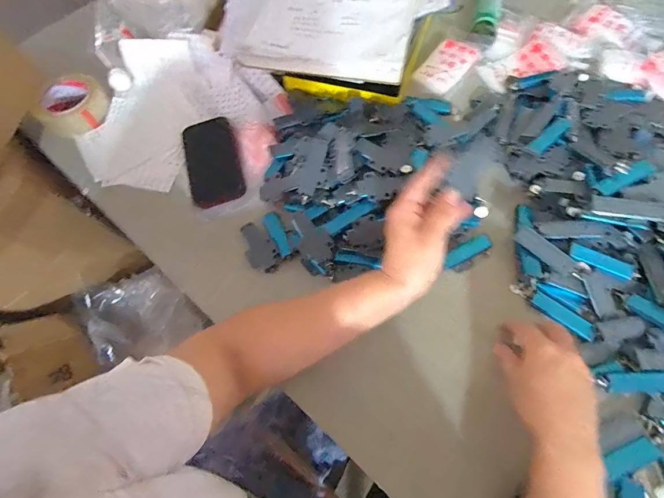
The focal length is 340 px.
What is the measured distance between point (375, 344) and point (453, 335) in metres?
0.096

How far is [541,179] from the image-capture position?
47.4 cm

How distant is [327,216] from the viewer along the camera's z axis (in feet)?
1.532

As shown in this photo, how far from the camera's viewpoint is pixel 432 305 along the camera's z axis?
43.1 centimetres

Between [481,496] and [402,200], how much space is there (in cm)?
29.7

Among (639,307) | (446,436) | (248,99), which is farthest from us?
(248,99)

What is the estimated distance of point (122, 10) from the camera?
645 mm

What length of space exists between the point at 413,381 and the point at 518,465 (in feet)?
0.387

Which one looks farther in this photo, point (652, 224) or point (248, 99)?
point (248, 99)

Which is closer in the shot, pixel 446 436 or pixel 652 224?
pixel 446 436

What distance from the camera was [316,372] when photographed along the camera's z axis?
1.272 ft

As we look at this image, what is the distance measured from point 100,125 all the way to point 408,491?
724 mm

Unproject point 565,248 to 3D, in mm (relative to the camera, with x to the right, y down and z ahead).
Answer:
(291, -1, 429)

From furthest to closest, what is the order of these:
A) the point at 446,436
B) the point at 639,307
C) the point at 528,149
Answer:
the point at 528,149, the point at 639,307, the point at 446,436

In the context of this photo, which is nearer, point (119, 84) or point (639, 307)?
point (639, 307)

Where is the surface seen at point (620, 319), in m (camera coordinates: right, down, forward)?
(0.339, 0.083, 0.405)

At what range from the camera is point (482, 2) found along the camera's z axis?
0.637 meters

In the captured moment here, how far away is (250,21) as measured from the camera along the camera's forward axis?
1.634ft

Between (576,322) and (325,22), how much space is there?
20.47 inches

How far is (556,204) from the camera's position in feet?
1.547

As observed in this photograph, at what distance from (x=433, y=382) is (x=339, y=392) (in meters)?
0.106

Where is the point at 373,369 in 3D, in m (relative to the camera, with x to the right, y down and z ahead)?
(0.047, 0.137, 0.393)

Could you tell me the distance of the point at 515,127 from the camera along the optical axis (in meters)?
0.528
